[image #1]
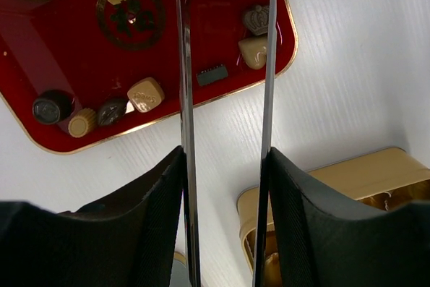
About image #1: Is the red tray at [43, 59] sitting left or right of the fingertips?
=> Hmm, left.
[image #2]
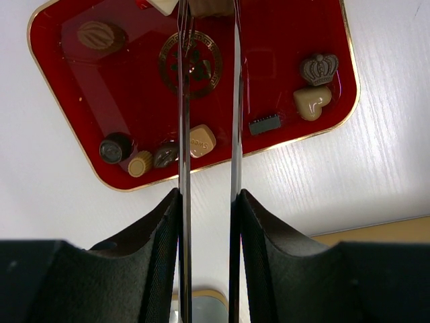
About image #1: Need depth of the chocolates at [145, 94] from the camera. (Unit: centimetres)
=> That's 23.8 cm.
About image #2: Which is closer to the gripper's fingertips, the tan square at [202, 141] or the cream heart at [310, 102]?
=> It's the tan square.
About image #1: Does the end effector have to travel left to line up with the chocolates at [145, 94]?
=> yes
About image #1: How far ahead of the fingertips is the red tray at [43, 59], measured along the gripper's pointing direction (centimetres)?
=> 11.0 cm or so.
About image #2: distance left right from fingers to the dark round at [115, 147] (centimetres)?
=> 8.7 cm left, more or less.
